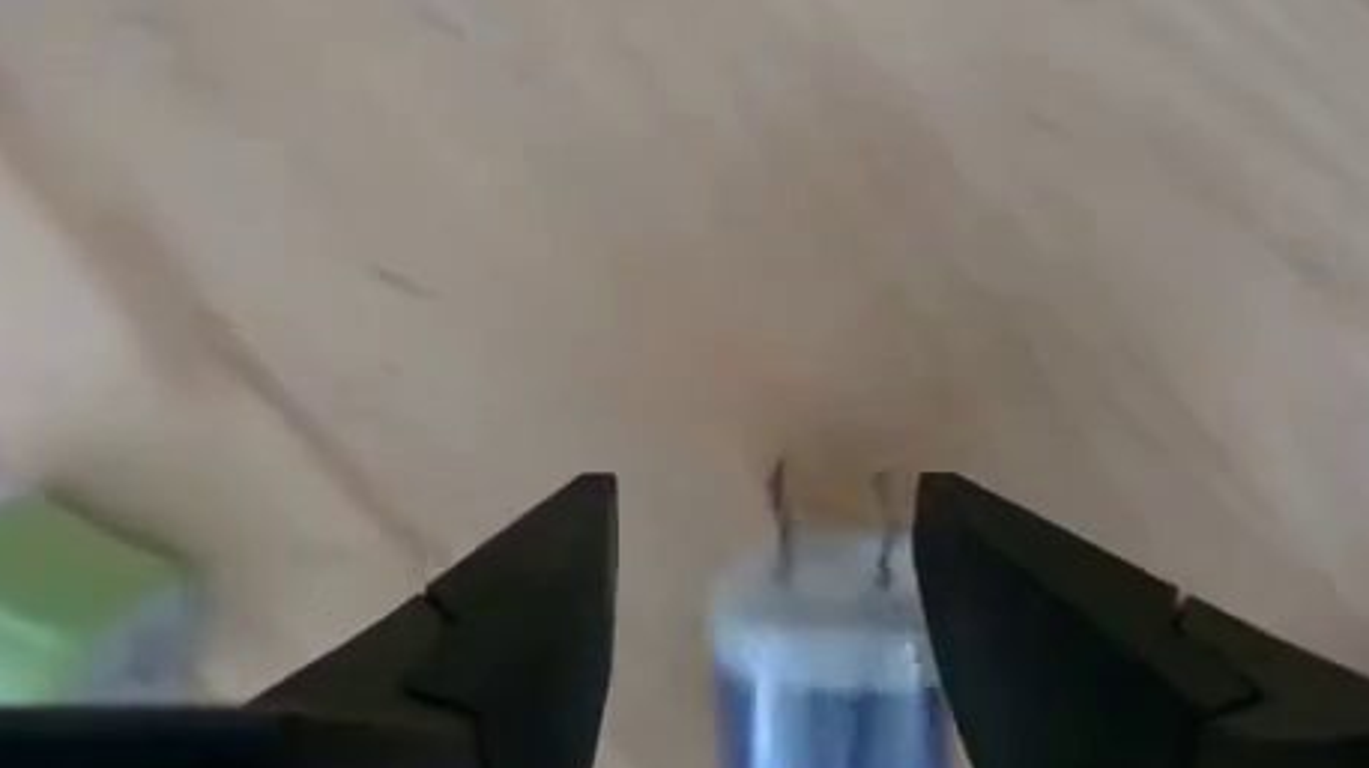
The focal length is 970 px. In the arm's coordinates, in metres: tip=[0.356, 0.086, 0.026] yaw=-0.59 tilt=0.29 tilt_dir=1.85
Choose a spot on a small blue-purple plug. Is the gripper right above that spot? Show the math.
Small blue-purple plug: at (823, 697)
Going straight down, the gripper lands at: (789, 453)
Gap right in the image: about 0.007 m
Gap up in the image: about -0.024 m
Image right, in the arm's axes = (cos(yaw), sin(yaw)) = (cos(-0.59), sin(-0.59)) = (0.831, -0.556)
Image up, in the arm's axes = (-sin(yaw), cos(yaw)) = (0.556, 0.831)
Move = gap right * image right + gap up * image up = 0.007 * (0.831, -0.556) + (-0.024) * (0.556, 0.831) = (-0.008, -0.024) m
Target = tip + move = (0.356, 0.086) + (-0.008, -0.024) = (0.348, 0.062) m
Length of the move = sqrt((-0.008)^2 + (-0.024)^2) = 0.025 m
Lined up (within 0.02 m)? 0.025 >= 0.02, so no
